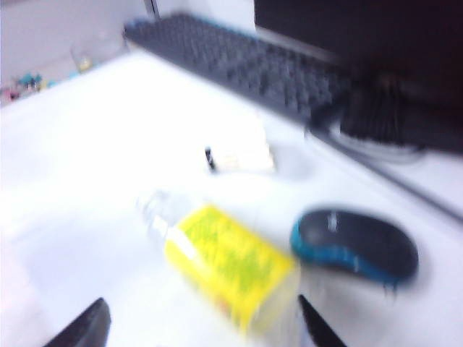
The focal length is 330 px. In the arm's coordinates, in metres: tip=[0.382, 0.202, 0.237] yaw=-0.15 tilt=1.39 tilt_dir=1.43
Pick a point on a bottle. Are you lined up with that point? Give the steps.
Bottle: at (231, 271)
Going straight down, the gripper lands: below the picture
Offset right in the picture ≈ -0.001 m
Offset up in the picture ≈ 0.071 m
Picture right, in the arm's axes = (cos(yaw), sin(yaw)) = (cos(-0.15), sin(-0.15)) = (0.989, -0.149)
Picture up, in the arm's axes = (-sin(yaw), cos(yaw)) = (0.149, 0.989)
Move = offset right × picture right + offset up × picture up = -0.001 × (0.989, -0.149) + 0.071 × (0.149, 0.989) = (0.010, 0.070) m
New position = tip + move = (0.382, 0.202) + (0.010, 0.070) = (0.392, 0.272) m
Distance to move = √(0.010² + 0.070²) = 0.071 m
Lined up (within 0.02 m)? 0.071 ≥ 0.02, so no
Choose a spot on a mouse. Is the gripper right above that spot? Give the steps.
Mouse: at (354, 246)
Going straight down, the gripper lands: below the picture
Offset right in the picture ≈ 0.089 m
Offset up in the picture ≈ 0.100 m
Picture right, in the arm's axes = (cos(yaw), sin(yaw)) = (cos(-0.15), sin(-0.15)) = (0.989, -0.149)
Picture up, in the arm's axes = (-sin(yaw), cos(yaw)) = (0.149, 0.989)
Move = offset right × picture right + offset up × picture up = 0.089 × (0.989, -0.149) + 0.100 × (0.149, 0.989) = (0.103, 0.086) m
New position = tip + move = (0.382, 0.202) + (0.103, 0.086) = (0.485, 0.288) m
Distance to move = √(0.103² + 0.086²) = 0.134 m
Lined up (within 0.02 m)? 0.134 ≥ 0.02, so no
